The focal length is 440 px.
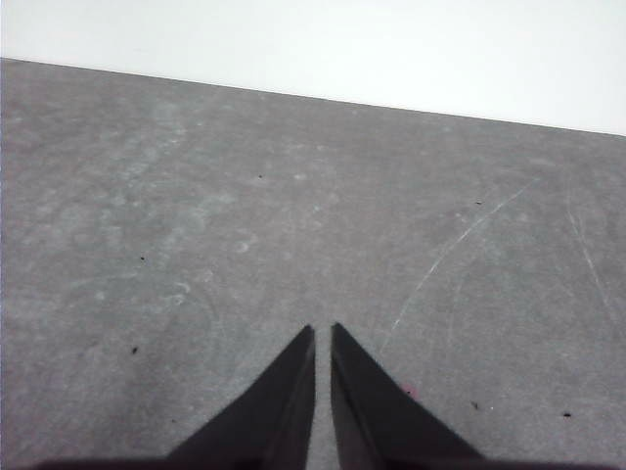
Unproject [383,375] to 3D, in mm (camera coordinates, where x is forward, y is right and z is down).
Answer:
(92, 13, 30)

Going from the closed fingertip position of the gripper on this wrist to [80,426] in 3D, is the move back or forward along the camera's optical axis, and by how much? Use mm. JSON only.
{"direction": "forward", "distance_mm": 92}

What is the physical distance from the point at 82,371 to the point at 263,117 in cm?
43.2

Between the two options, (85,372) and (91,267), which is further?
(91,267)

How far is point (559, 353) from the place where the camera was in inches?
11.62

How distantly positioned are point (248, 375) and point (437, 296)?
154 millimetres

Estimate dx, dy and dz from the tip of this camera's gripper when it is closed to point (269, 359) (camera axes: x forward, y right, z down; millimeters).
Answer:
(139, -32, 45)

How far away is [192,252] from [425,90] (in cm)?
49.0

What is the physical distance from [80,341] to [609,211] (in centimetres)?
51.1

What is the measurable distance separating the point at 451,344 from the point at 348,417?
21.7cm

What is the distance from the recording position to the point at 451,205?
452 millimetres

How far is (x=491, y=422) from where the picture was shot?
0.804ft

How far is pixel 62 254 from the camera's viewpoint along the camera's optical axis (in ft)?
1.05

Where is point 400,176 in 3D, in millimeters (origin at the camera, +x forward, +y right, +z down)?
(495, 89, -64)

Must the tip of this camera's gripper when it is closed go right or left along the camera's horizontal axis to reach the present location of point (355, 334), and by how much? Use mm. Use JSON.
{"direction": "right", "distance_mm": 22}

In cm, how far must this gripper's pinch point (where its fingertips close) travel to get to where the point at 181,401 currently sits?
14.5

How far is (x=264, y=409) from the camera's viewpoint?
80 mm

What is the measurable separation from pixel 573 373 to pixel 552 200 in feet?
0.85

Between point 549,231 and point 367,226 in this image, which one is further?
point 549,231

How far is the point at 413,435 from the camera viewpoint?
0.07 m

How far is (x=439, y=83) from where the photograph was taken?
26.59 inches

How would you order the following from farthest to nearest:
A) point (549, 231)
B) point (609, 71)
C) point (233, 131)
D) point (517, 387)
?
point (609, 71) > point (233, 131) > point (549, 231) > point (517, 387)

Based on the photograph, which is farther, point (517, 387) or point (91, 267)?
point (91, 267)

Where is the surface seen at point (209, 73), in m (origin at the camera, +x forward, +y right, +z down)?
(0.681, -0.171, -0.246)

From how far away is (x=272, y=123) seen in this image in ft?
1.93

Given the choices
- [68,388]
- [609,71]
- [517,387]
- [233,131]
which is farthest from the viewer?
[609,71]

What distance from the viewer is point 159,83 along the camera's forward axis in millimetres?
667
